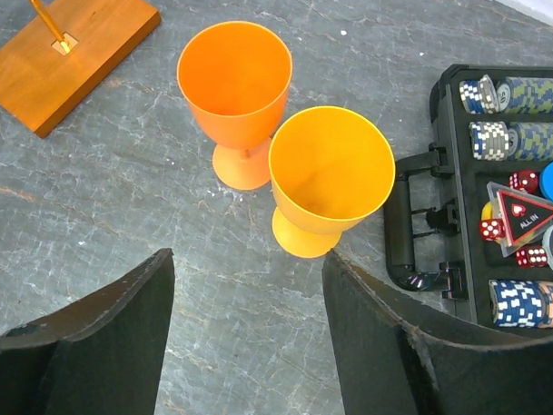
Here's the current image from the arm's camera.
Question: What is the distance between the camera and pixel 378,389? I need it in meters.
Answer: 0.086 m

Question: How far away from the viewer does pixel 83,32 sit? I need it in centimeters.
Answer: 46.6 cm

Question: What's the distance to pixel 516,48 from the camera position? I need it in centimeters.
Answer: 49.2 cm

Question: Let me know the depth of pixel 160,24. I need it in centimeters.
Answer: 49.5 cm

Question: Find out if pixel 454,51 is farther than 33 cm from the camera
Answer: yes

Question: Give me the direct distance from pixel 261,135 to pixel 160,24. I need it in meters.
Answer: 0.287 m

